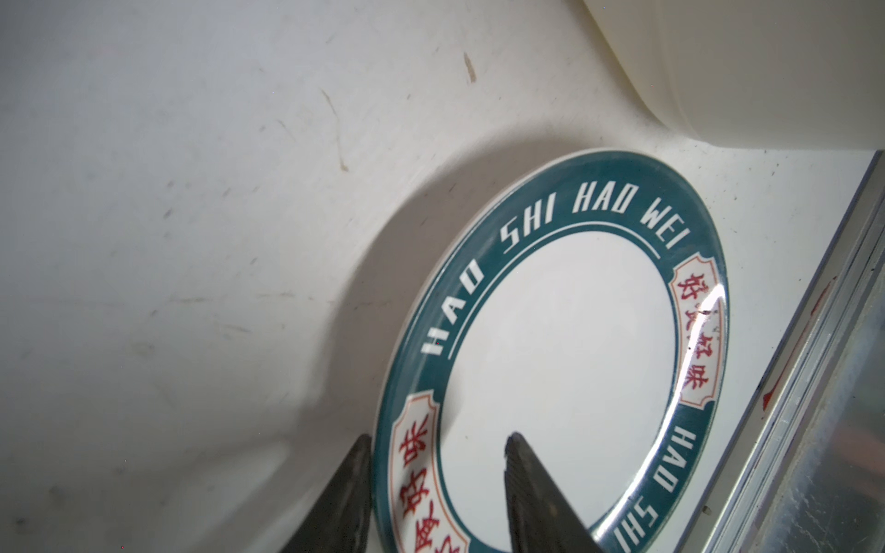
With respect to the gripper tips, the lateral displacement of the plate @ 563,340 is 2 inches to the right.
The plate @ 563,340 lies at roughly 5 inches from the camera.
